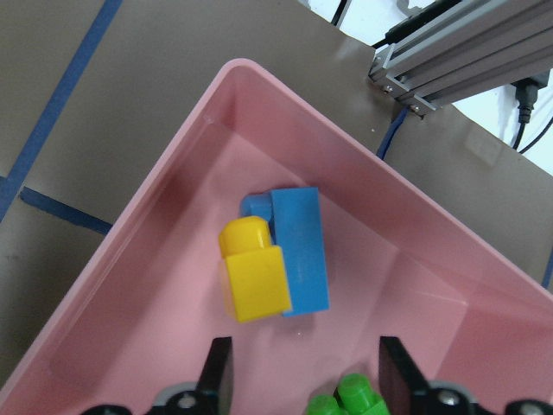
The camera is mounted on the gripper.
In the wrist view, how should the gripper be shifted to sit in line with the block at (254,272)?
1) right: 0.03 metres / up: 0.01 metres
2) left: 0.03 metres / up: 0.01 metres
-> 2
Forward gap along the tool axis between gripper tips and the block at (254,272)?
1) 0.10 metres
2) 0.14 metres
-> 1
